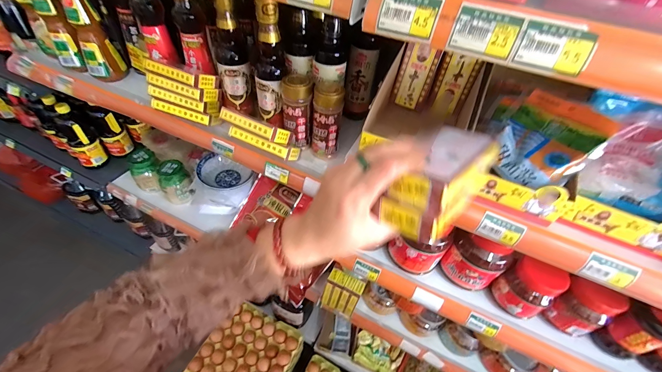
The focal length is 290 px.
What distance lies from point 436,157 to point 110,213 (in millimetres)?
1673

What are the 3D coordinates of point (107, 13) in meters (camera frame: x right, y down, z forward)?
(-0.504, -0.388, 0.649)

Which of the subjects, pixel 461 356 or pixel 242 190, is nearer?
pixel 461 356

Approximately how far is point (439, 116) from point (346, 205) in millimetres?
392

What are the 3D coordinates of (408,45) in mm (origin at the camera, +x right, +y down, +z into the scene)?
(131, -238, 486)

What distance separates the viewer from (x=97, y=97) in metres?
0.676

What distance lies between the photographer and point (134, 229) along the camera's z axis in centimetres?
137.5

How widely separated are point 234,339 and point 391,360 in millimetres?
590

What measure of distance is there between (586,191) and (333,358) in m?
1.039

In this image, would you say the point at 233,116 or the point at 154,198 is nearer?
the point at 233,116

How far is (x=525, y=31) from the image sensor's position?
0.756 feet

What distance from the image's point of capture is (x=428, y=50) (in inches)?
18.99

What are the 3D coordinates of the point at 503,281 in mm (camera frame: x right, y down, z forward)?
(311, 172, 518)

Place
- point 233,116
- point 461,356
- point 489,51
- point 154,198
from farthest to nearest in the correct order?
point 154,198
point 461,356
point 233,116
point 489,51

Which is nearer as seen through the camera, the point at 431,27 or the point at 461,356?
the point at 431,27

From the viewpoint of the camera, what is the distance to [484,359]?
76.6 cm

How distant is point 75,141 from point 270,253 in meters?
1.166

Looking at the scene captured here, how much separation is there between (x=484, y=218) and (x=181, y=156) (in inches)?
42.31

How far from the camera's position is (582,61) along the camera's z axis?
0.223 meters

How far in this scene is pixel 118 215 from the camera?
4.686ft

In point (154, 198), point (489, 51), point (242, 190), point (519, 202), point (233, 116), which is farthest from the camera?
point (154, 198)

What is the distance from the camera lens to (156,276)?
28.9 centimetres

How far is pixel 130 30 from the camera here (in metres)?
0.631
